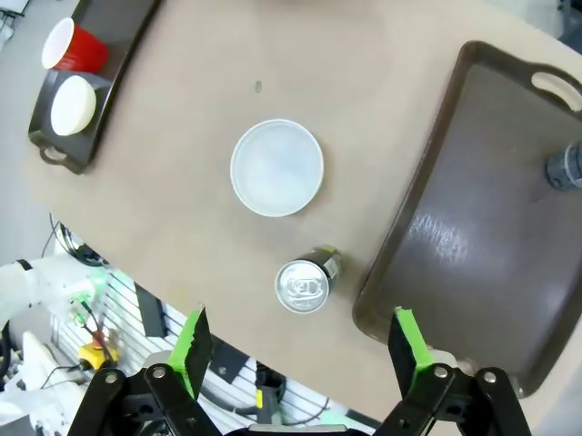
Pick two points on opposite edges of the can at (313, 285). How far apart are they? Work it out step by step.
Real span ≈ 4.9 cm
Edges: (298, 257), (323, 303)
Span in the image = √((323 - 298)² + (303 - 257)²) = 52 px
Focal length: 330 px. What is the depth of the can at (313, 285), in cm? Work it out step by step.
Distance from the camera = focal length · real span / span in the image = 330 · 4.9 / 52 = 31.1 cm
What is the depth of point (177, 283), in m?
0.479
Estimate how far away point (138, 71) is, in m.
0.483
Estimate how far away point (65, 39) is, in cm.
40.2
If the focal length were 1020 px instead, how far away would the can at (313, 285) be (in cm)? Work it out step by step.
Distance from the camera = focal length · real span / span in the image = 1020 · 4.9 / 52 = 96.1 cm
